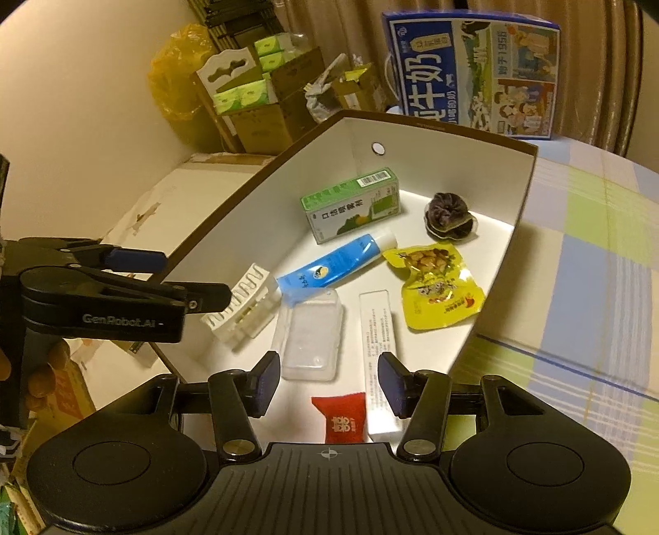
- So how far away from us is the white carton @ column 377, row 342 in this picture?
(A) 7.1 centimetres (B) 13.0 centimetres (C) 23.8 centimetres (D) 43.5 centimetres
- (C) 23.8 centimetres
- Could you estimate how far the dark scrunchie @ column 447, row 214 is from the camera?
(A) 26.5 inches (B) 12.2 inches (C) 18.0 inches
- (B) 12.2 inches
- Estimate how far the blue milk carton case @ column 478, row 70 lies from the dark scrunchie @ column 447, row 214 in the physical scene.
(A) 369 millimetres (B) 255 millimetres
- (B) 255 millimetres
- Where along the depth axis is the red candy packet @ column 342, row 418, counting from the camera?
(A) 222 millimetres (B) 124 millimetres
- (A) 222 millimetres
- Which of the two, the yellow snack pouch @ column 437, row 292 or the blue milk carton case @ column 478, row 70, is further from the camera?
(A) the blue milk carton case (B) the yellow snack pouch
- (A) the blue milk carton case
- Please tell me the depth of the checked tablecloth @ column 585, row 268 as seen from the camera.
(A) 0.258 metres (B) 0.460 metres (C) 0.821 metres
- (A) 0.258 metres
